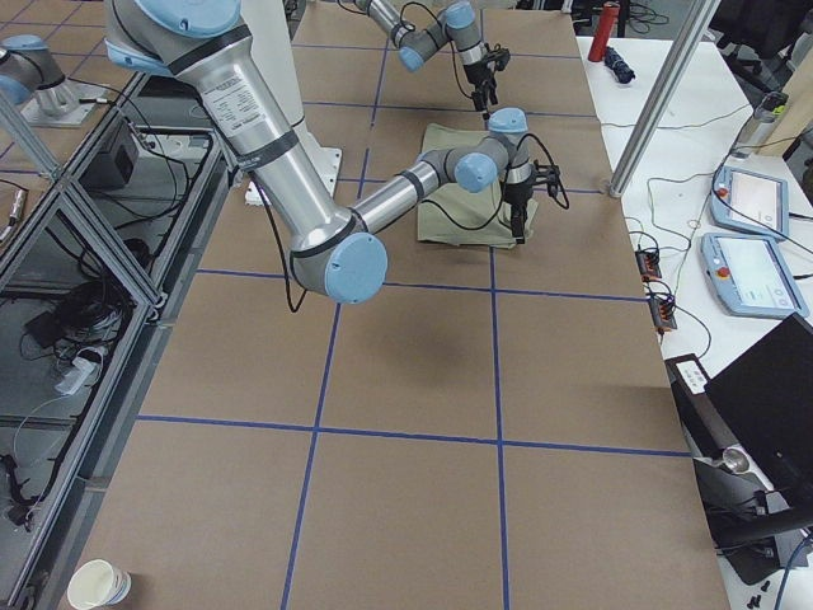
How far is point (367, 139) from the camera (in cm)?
159.6
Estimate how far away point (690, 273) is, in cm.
139.8
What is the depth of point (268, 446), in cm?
99.9
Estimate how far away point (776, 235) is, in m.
1.450
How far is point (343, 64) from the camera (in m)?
1.867
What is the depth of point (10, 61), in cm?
147.3
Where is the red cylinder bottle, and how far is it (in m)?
(606, 19), 1.954 m
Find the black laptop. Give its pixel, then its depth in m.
(764, 397), 0.875 m
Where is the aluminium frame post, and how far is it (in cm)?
(699, 19), 101.2 cm
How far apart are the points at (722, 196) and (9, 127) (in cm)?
220.4
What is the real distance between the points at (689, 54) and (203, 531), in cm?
145.3
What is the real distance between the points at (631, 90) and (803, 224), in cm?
83.3
